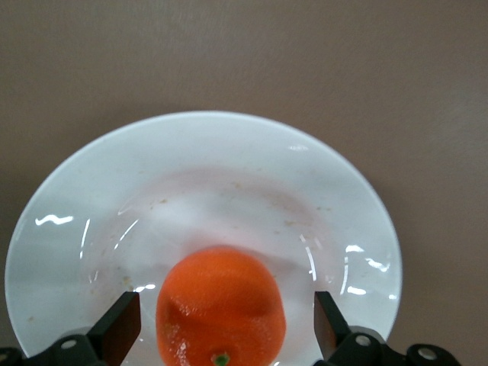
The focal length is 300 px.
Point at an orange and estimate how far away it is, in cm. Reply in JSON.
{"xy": [222, 304], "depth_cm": 14.3}
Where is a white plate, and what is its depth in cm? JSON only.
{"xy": [205, 160], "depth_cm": 16.4}
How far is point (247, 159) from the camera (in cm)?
16.3
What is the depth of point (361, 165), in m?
0.185
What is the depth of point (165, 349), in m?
0.148
